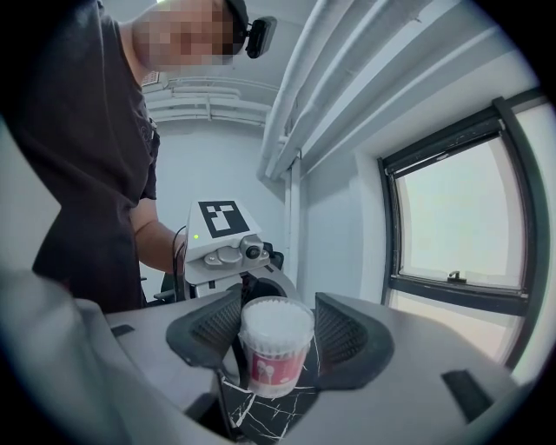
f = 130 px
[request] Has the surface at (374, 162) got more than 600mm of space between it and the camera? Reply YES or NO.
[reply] YES
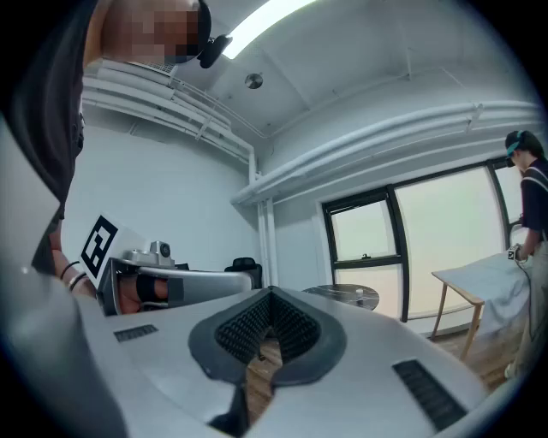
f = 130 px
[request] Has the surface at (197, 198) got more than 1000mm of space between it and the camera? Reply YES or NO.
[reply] YES
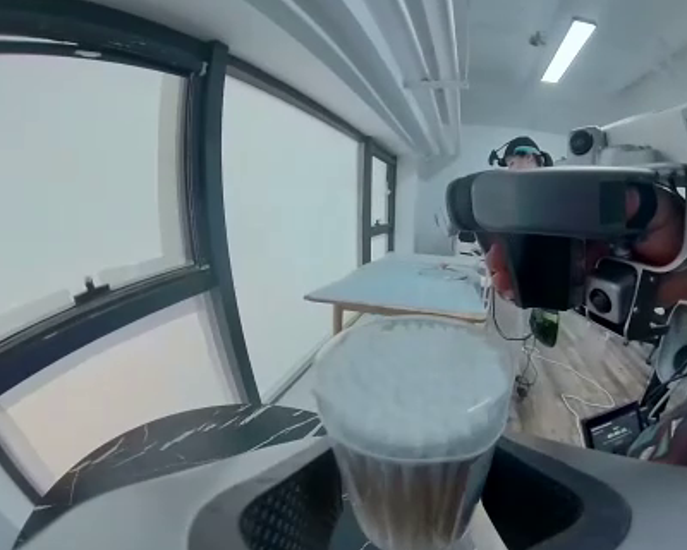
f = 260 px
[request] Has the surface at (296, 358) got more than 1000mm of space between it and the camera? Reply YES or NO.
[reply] YES
